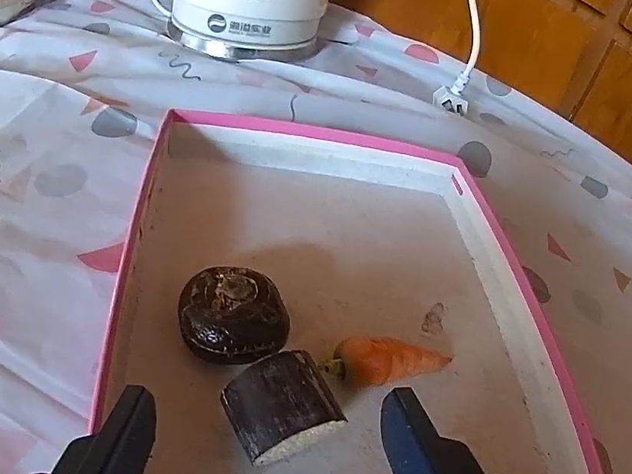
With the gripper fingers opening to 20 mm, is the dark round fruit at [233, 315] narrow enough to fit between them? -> Nope
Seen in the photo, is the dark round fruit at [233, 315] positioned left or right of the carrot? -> Left
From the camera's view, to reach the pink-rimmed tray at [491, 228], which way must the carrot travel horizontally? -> Right
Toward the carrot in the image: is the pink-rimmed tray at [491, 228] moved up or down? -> Down
